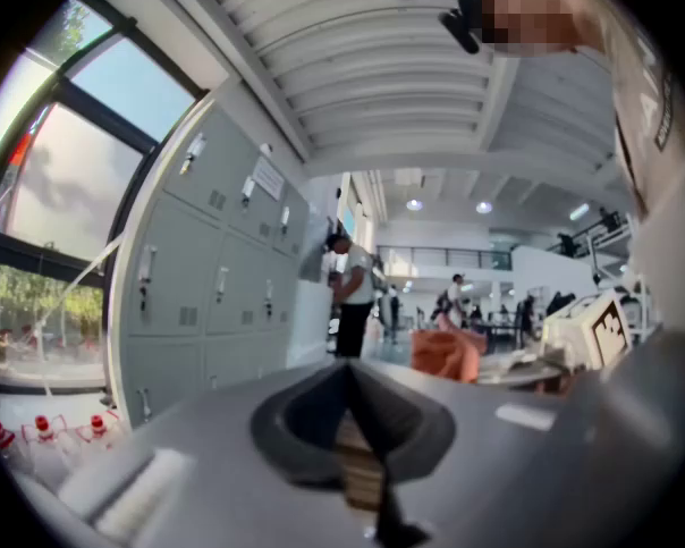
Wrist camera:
Query: Tell me: the point at <473, 197> or the point at <461, 138>, which is nearer the camera?
Result: The point at <461, 138>.
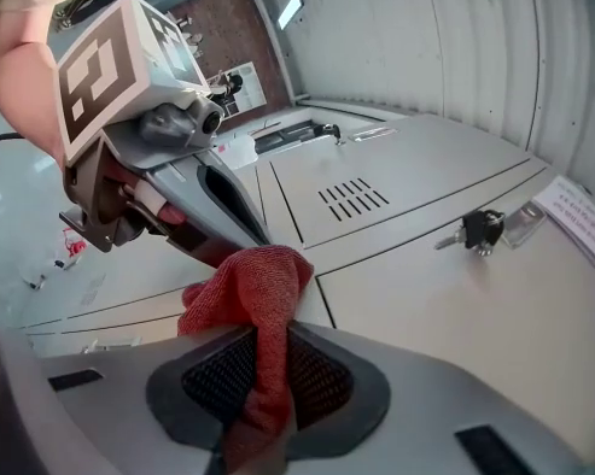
Query: Tell me: the cloth at <248, 285> or the point at <372, 350>, which is nearer the camera?
Result: The point at <372, 350>.
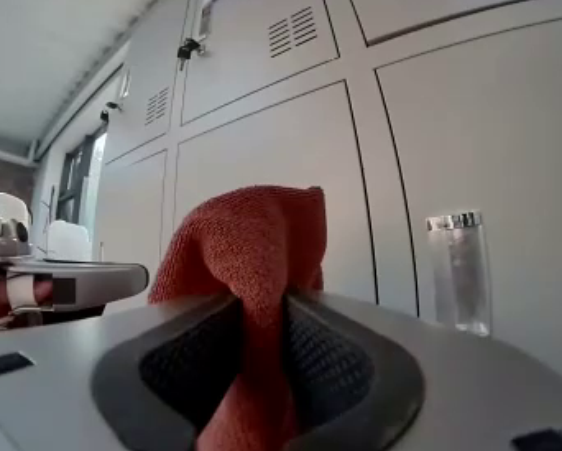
Query: Tell me: the point at <112, 63> or the cloth at <250, 234>, which is nearer the camera?
Result: The cloth at <250, 234>.
